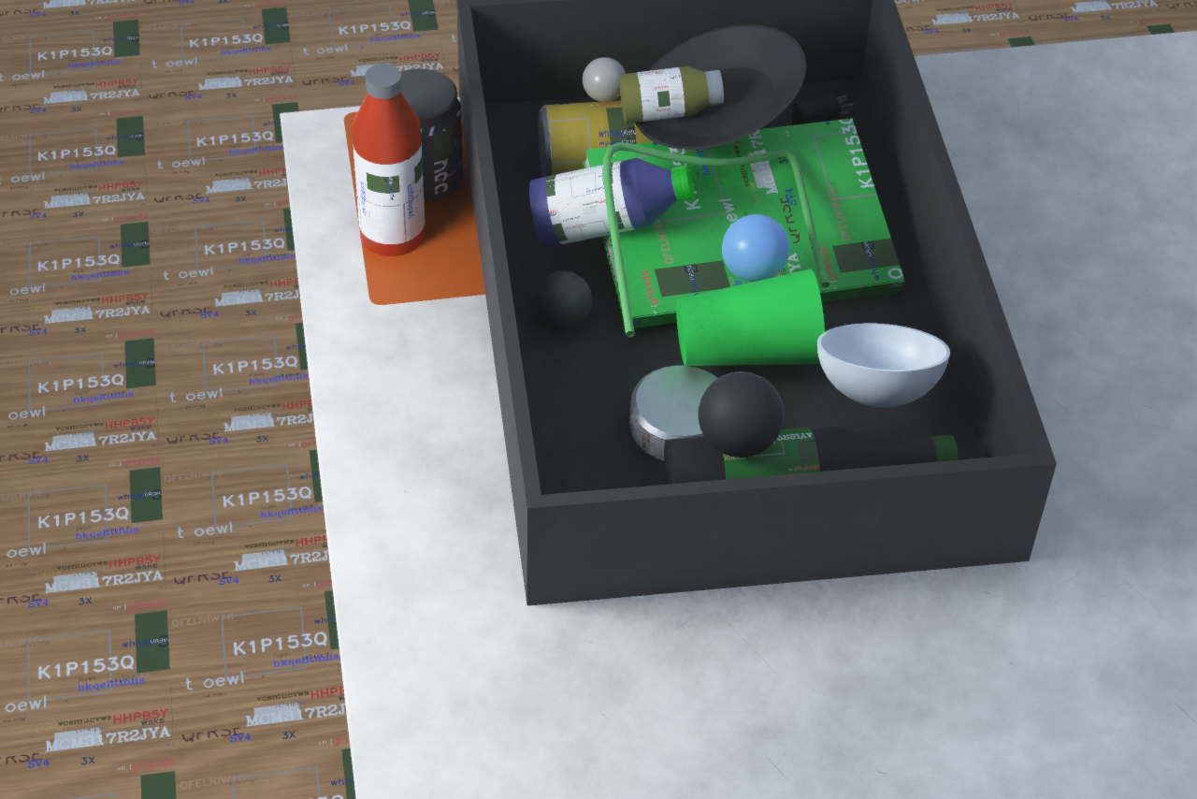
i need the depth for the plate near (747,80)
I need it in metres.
1.96 m

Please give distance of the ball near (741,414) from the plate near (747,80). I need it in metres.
0.42 m

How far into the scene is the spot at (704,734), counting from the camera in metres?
1.62 m

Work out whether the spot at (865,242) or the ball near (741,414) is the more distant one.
the spot at (865,242)

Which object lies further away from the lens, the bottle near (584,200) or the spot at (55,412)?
the spot at (55,412)

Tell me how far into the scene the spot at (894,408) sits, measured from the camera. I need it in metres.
1.84 m

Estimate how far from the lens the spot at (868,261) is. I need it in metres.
1.91 m

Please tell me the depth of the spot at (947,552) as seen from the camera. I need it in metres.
1.71 m

